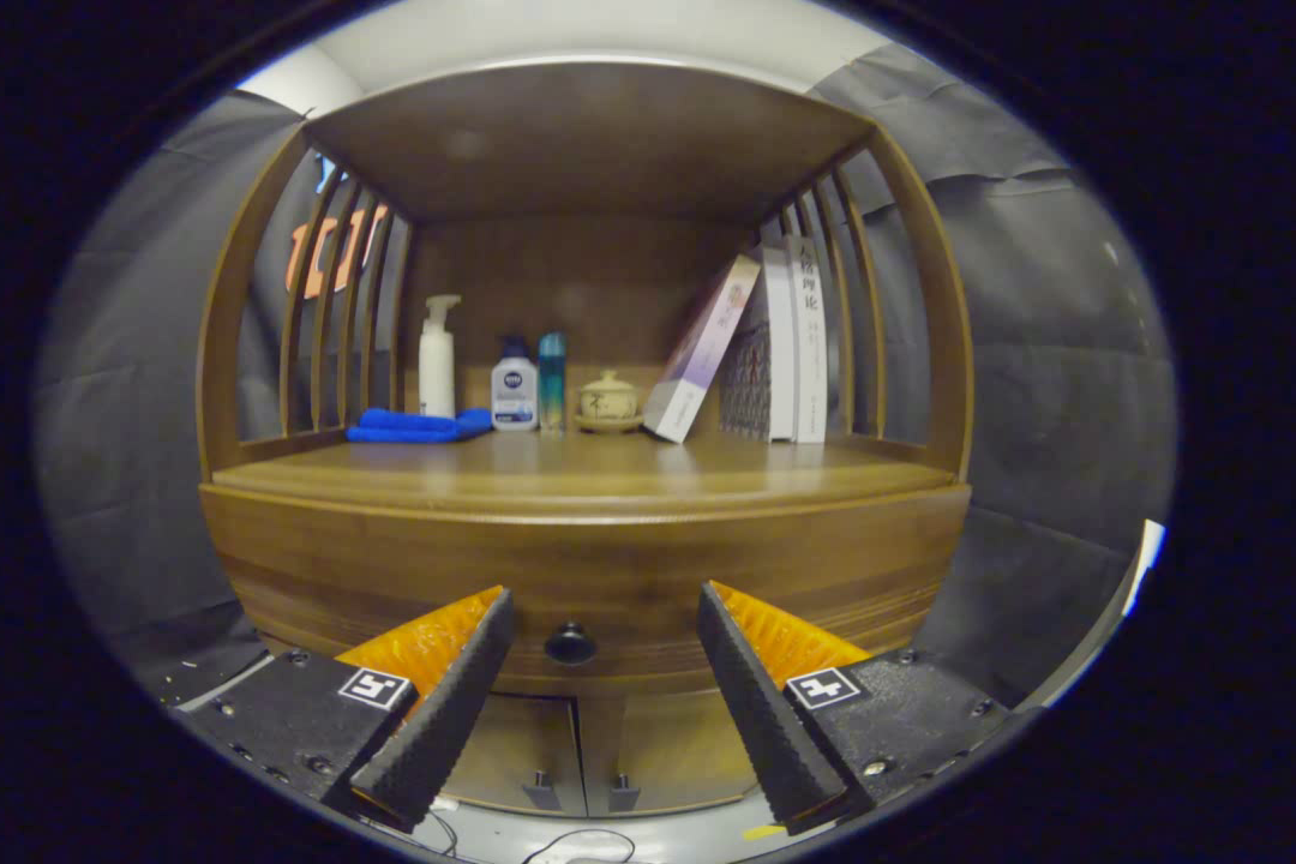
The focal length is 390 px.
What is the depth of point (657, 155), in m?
0.32
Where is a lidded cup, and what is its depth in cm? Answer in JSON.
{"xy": [610, 400], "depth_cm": 48.8}
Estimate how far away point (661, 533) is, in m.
0.16
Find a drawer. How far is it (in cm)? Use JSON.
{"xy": [589, 575], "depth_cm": 15.8}
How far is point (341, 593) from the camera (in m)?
0.15
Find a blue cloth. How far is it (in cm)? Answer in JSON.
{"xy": [415, 426], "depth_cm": 37.6}
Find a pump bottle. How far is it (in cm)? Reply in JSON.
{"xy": [437, 358], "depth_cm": 46.8}
